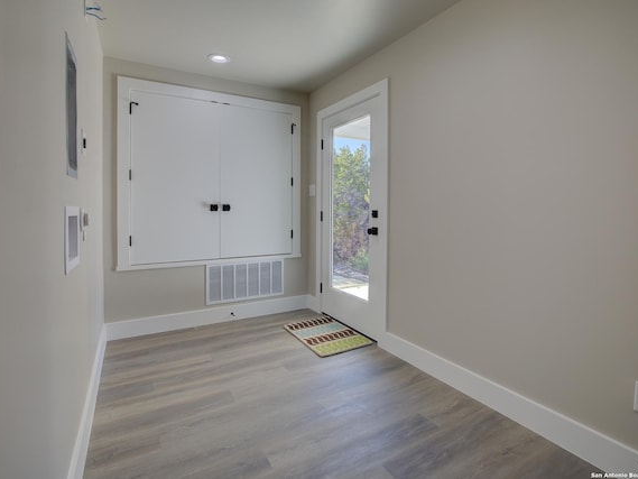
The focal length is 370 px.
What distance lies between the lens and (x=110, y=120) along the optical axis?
310 centimetres

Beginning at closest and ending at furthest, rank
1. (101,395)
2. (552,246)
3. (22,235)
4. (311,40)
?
(22,235) → (552,246) → (101,395) → (311,40)

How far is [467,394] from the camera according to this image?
2.20 m

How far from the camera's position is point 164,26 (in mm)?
2539

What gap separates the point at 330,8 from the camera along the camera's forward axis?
226 cm

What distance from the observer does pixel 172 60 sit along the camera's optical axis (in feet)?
10.2

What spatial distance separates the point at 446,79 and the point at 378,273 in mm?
1482

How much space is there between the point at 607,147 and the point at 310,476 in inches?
74.8

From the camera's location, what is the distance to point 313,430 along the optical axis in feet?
6.14

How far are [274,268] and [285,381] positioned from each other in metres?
1.65

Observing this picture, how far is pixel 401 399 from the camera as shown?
2.15 m

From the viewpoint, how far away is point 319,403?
2126 millimetres

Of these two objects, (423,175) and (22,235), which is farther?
(423,175)

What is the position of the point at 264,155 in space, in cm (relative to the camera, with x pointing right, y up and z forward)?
(-56, 86, 374)

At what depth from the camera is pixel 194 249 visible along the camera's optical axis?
3462 millimetres

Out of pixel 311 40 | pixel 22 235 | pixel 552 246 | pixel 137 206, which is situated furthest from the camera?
pixel 137 206

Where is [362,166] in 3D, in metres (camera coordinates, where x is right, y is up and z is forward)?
(0.38, 0.64, 3.17)

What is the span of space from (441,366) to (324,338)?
3.48 ft

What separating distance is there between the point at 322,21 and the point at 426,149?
1.10 m

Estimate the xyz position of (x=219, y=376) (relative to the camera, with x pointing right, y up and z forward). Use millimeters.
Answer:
(-668, -918, 2476)

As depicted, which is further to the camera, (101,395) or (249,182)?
(249,182)

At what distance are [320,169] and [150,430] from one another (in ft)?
8.73

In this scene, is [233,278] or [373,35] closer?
[373,35]
